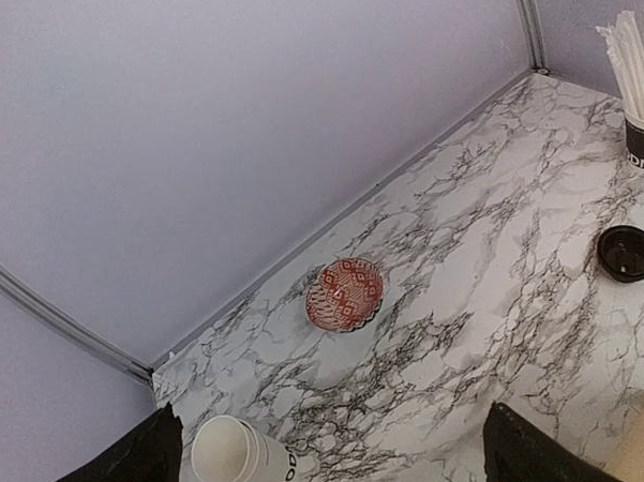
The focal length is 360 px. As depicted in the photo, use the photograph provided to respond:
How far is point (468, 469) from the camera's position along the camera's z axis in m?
0.321

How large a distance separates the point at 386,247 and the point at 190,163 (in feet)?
1.148

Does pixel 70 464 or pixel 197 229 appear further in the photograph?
pixel 197 229

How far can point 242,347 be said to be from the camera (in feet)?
1.982

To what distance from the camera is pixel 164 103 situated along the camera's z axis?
48.7 centimetres

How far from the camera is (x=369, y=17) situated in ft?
1.771

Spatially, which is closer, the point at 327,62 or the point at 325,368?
the point at 325,368

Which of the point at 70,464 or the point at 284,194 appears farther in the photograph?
the point at 284,194

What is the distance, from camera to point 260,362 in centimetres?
56.3

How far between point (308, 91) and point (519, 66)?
1.812 ft

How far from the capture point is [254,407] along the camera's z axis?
1.680 feet

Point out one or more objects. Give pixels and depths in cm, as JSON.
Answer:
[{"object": "loose black lid", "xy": [627, 252], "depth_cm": 35.8}]

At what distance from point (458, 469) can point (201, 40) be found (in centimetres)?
65.6

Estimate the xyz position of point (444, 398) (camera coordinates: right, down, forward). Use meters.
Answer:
(0.146, 0.190, 0.390)

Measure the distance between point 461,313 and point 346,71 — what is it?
0.433m

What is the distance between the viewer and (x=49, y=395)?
17.29 inches

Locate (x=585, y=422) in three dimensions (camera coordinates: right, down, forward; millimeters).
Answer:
(284, 196, 284)

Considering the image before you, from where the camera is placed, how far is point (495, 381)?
0.371m
